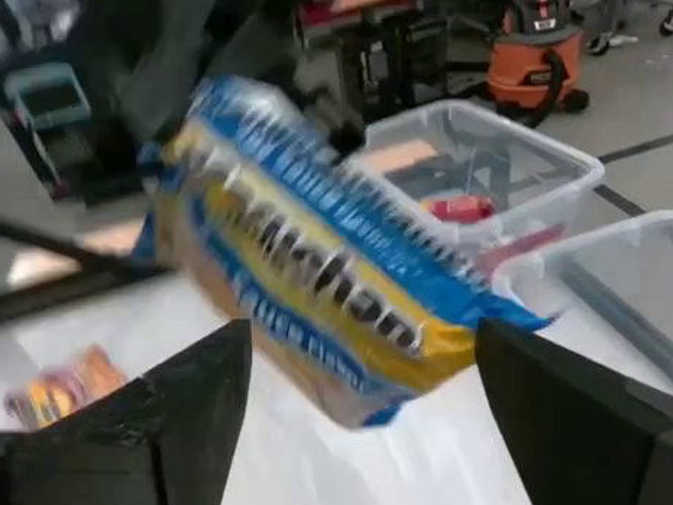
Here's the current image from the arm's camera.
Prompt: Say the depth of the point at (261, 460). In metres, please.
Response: 0.44 metres

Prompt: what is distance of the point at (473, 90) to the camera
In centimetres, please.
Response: 297 centimetres

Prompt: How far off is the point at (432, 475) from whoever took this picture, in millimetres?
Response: 404 millimetres

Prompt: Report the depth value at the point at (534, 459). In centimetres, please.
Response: 8 centimetres

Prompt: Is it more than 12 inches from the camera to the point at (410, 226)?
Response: no

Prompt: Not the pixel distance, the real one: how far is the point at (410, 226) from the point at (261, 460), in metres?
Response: 0.38 metres

